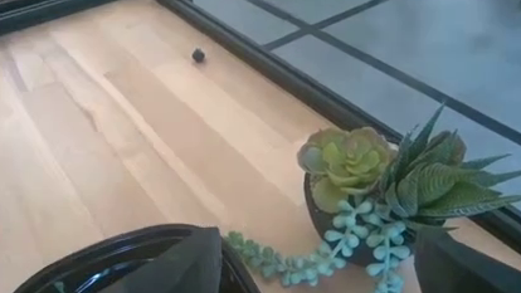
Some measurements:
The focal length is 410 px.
The side-to-side move that centers the gripper on the potted succulent at pixel column 386, row 191 is 5.2 cm to the right.
The potted succulent at pixel column 386, row 191 has a depth from the camera of 24.9 cm.
